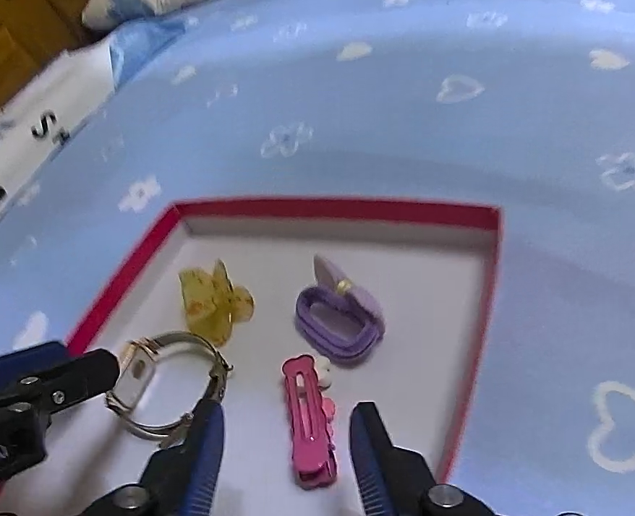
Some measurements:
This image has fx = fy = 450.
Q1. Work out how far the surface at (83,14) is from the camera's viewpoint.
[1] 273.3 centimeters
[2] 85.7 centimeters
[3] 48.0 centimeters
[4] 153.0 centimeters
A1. 2

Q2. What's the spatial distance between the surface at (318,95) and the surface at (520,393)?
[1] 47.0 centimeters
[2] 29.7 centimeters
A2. 2

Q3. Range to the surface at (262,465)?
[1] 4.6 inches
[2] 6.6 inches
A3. 2

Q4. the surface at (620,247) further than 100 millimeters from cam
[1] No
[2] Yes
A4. 2

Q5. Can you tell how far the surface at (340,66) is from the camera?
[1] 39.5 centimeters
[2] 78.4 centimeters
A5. 1

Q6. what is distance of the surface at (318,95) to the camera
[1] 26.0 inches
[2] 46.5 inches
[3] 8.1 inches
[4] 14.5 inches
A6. 4

